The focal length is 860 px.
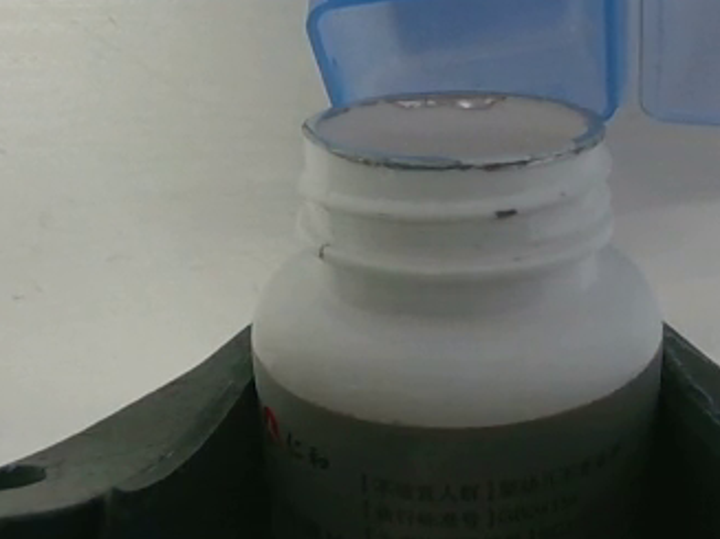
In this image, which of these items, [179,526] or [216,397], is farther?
[216,397]

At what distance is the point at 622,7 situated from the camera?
102 mm

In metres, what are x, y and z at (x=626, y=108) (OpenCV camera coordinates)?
(0.046, -0.028, 0.142)

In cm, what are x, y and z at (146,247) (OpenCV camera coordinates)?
(-4.0, -0.4, 16.9)

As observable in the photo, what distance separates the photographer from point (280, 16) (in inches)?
5.08

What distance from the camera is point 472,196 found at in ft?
0.273

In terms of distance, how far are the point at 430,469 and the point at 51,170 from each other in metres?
0.096

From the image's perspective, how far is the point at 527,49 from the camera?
0.106 m

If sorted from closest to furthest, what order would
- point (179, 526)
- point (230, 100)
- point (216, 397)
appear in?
point (179, 526) → point (216, 397) → point (230, 100)

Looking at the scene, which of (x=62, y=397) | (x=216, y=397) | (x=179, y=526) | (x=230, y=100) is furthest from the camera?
(x=62, y=397)

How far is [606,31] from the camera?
104mm

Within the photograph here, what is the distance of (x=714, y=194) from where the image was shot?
0.158 m

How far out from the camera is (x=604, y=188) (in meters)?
0.092

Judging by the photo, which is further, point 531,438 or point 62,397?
point 62,397

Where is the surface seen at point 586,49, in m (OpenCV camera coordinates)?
(0.029, -0.028, 0.106)

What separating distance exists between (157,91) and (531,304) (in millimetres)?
79

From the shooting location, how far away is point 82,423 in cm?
21.7

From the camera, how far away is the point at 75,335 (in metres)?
0.190

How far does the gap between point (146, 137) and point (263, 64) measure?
0.083ft

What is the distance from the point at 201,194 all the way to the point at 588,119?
82mm

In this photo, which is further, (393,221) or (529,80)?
(529,80)
